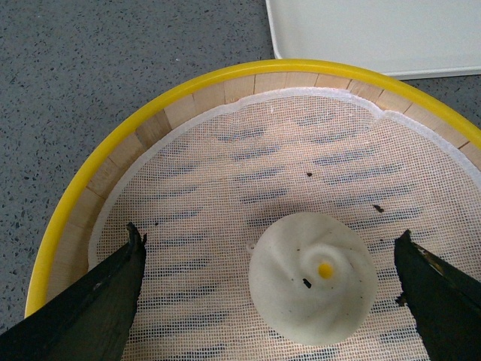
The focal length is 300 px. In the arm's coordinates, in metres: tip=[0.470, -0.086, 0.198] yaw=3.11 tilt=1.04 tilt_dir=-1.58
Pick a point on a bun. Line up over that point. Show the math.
Bun: pixel (312, 279)
Spot straight below the gripper: (262, 267)
Offset right in the image ≈ 0.018 m
Offset up in the image ≈ -0.006 m
Image right, in the arm's axes = (cos(yaw), sin(yaw)) = (cos(3.11), sin(3.11)) = (-1.000, 0.032)
Image up, in the arm's axes = (-sin(yaw), cos(yaw)) = (-0.032, -1.000)
Move = offset right × image right + offset up × image up = 0.018 × (-1.000, 0.032) + (-0.006) × (-0.032, -1.000) = (-0.018, 0.007) m
New position = tip + move = (0.470, -0.086) + (-0.018, 0.007) = (0.452, -0.079) m
Length of the move = √((-0.018)² + 0.007²) = 0.019 m
Lined up before the move (within 0.02 m)? 0.019 < 0.02, so yes
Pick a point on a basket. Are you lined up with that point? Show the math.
Basket: pixel (376, 34)
Spot straight below the gripper: (262, 267)
Offset right in the image ≈ 0.103 m
Offset up in the image ≈ 0.205 m
Image right, in the arm's axes = (cos(yaw), sin(yaw)) = (cos(3.11), sin(3.11)) = (-1.000, 0.032)
Image up, in the arm's axes = (-sin(yaw), cos(yaw)) = (-0.032, -1.000)
Move = offset right × image right + offset up × image up = 0.103 × (-1.000, 0.032) + 0.205 × (-0.032, -1.000) = (-0.110, -0.202) m
New position = tip + move = (0.470, -0.086) + (-0.110, -0.202) = (0.360, -0.288) m
Length of the move = √((-0.110)² + (-0.202)²) = 0.230 m
Lined up (within 0.02 m)? 0.230 ≥ 0.02, so no
